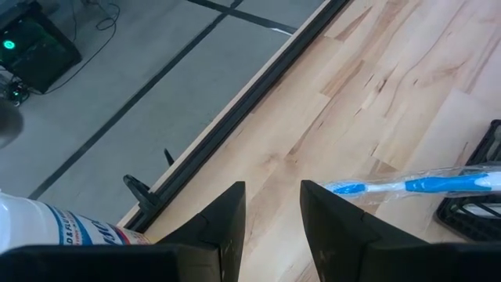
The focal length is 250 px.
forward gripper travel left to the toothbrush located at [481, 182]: 6.8 centimeters
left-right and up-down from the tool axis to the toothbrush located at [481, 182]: 15.9 centimeters right, 3.5 centimeters down
